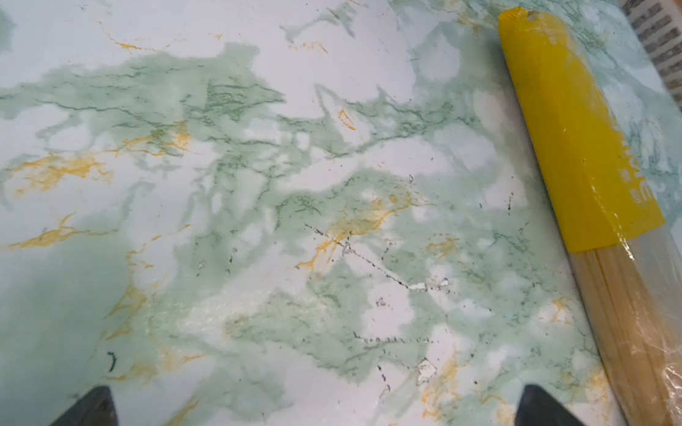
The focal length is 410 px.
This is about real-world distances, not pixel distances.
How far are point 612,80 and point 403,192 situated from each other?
256 mm

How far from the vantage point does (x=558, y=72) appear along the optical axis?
26.2 centimetres

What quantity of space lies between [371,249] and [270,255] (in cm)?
5.1

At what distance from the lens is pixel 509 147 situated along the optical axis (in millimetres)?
268

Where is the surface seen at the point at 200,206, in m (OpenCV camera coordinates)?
(-0.057, -0.003, 0.165)

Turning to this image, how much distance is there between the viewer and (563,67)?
26.4 cm

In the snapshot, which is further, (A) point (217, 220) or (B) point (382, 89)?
(B) point (382, 89)

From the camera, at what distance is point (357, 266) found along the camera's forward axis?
196 mm

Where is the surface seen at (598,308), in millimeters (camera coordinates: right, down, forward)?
(151, 51, 259)

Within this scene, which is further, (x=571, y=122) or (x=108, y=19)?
(x=571, y=122)

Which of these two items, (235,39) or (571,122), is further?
(571,122)

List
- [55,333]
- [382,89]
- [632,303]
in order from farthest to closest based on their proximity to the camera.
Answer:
[632,303] → [382,89] → [55,333]

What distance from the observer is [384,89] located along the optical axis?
226 mm

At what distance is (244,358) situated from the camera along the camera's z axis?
163 mm

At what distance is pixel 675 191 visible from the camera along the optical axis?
0.361 m

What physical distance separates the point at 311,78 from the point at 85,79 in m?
0.102

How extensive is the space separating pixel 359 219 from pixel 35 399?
0.454 feet

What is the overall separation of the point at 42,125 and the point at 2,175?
0.069ft

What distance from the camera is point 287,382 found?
0.170m

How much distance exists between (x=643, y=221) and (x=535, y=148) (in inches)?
2.82

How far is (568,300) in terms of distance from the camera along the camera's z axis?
0.264m

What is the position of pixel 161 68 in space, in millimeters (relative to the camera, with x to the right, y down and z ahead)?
(-77, -59, 167)

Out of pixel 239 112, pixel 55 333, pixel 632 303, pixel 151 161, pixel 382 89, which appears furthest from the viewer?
pixel 632 303
